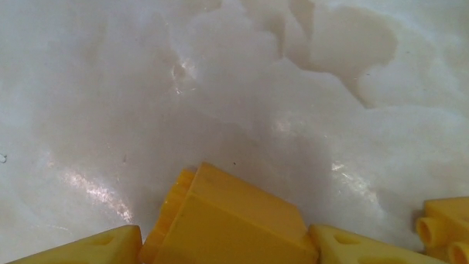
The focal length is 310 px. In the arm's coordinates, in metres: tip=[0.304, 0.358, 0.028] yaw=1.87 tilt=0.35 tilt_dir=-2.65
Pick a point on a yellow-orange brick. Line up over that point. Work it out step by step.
Yellow-orange brick: at (233, 262)
Where the gripper would land: (223, 240)
Error right in the picture ≈ 0.003 m
Error up in the picture ≈ 0.001 m
Picture right, in the arm's axes = (cos(yaw), sin(yaw)) = (cos(1.87), sin(1.87)) = (-0.295, 0.956)
Picture up, in the arm's axes = (-sin(yaw), cos(yaw)) = (-0.956, -0.295)
Move = error right * picture right + error up * picture up = 0.003 * (-0.295, 0.956) + 0.001 * (-0.956, -0.295) = (-0.002, 0.003) m
Target = tip + move = (0.304, 0.358) + (-0.002, 0.003) = (0.302, 0.361) m
Length of the move = sqrt((-0.002)^2 + 0.003^2) = 0.004 m
Already lined up (within 0.02 m)? 0.004 < 0.02, so yes
